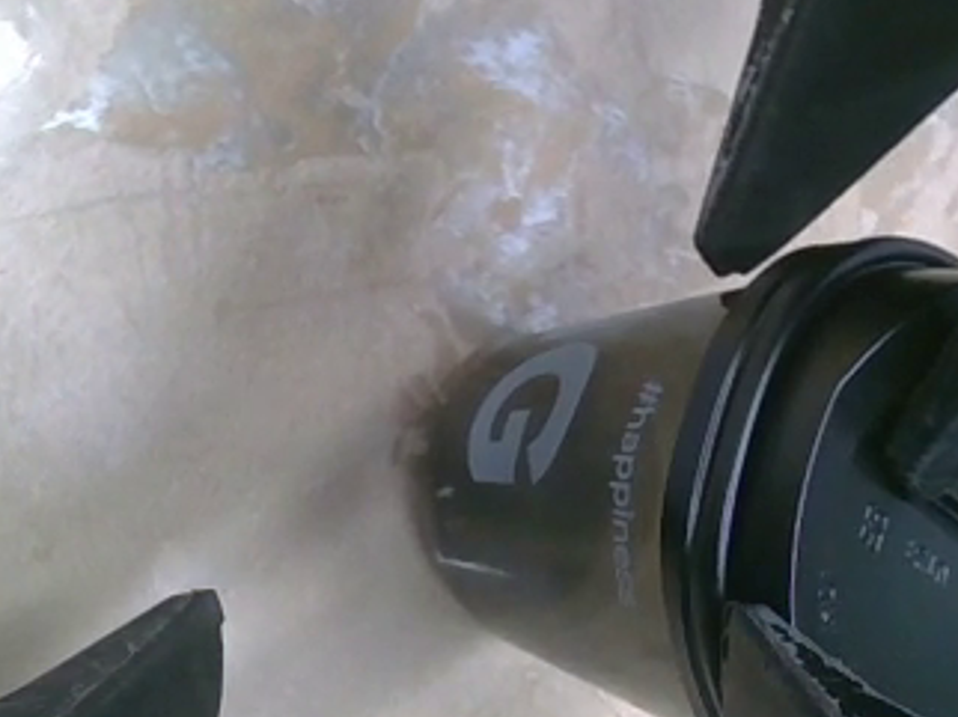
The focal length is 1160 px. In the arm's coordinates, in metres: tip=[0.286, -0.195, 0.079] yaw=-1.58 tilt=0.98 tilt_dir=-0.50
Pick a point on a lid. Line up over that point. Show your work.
Lid: pixel (956, 572)
Spot straight below the gripper: (236, 557)
Gap right in the image ≈ 0.070 m
Gap up in the image ≈ 0.004 m
Image right, in the arm's axes = (cos(yaw), sin(yaw)) = (cos(-1.58), sin(-1.58)) = (-0.009, -1.000)
Image up, in the arm's axes = (-sin(yaw), cos(yaw)) = (1.000, -0.009)
Move = gap right · image right + gap up · image up = 0.070 · (-0.009, -1.000) + 0.004 · (1.000, -0.009) = (0.003, -0.070) m
New position = tip + move = (0.286, -0.195) + (0.003, -0.070) = (0.289, -0.265) m
Distance to move = √(0.003² + (-0.070)²) = 0.070 m
Lined up to begin with (within 0.02 m)? 0.070 ≥ 0.02, so no
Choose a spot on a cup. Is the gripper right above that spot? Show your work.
Cup: pixel (584, 498)
Spot straight below the gripper: (236, 557)
Gap right in the image ≈ 0.030 m
Gap up in the image ≈ 0.014 m
Image right, in the arm's axes = (cos(yaw), sin(yaw)) = (cos(-1.58), sin(-1.58)) = (-0.009, -1.000)
Image up, in the arm's axes = (-sin(yaw), cos(yaw)) = (1.000, -0.009)
Move = gap right · image right + gap up · image up = 0.030 · (-0.009, -1.000) + 0.014 · (1.000, -0.009) = (0.014, -0.030) m
New position = tip + move = (0.286, -0.195) + (0.014, -0.030) = (0.300, -0.225) m
Distance to move = √(0.014² + (-0.030)²) = 0.033 m
Lined up (within 0.02 m)? 0.033 ≥ 0.02, so no
